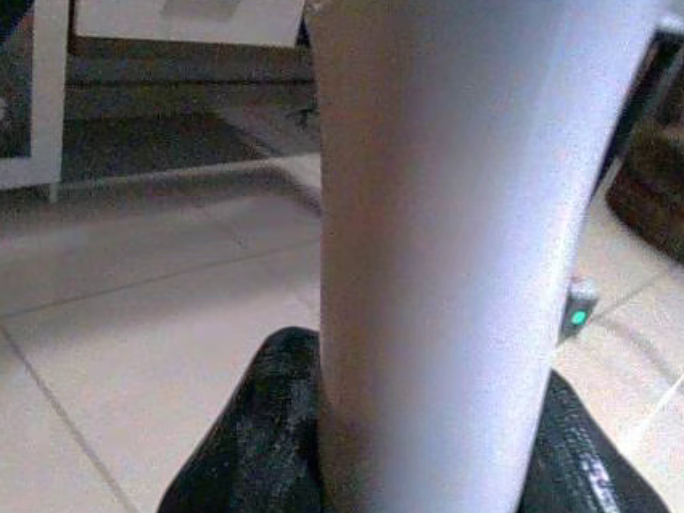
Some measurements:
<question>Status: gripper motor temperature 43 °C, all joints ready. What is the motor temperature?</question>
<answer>The gripper motor temperature is 43 °C.</answer>
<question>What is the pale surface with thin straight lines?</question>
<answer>It is a tiled floor.</answer>
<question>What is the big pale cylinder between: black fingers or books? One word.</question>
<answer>Fingers</answer>
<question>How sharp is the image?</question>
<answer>Grainy and somewhat blurry.</answer>
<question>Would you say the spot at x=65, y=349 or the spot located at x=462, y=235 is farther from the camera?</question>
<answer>The spot at x=65, y=349</answer>
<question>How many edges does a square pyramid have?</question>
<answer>Eight edges</answer>
